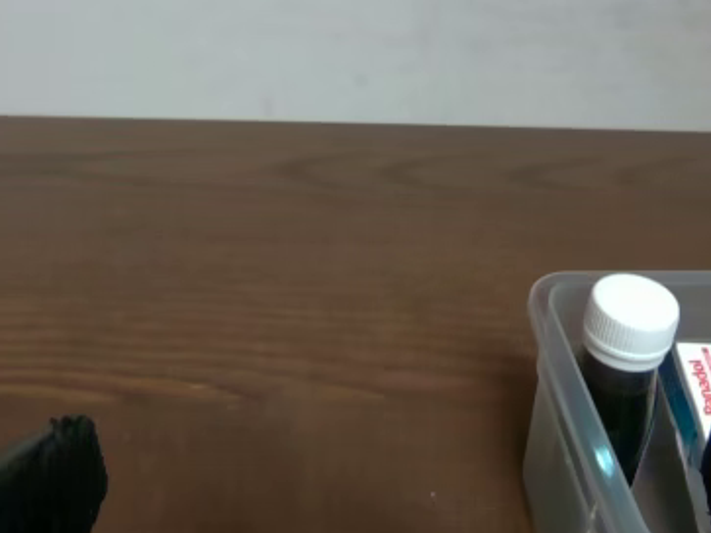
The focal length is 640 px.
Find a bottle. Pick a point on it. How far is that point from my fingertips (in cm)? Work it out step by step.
Where the fingertips would meet: pixel (382, 444), depth ≈ 9.5 cm
Bottle: pixel (633, 308), depth ≈ 21.1 cm
Ahead = object depth − fingertip depth = 21.1 − 9.5 = 11.6 cm
Right of the fingertips ≈ 8.2 cm
Down from the fingertips ≈ -0.4 cm
Distance = √(ahead² + right² + down²) = √(11.6² + 8.2² + (-0.4)²) = 14.2 cm
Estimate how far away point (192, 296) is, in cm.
38.7
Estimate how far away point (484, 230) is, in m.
0.47
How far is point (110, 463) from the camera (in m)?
0.28
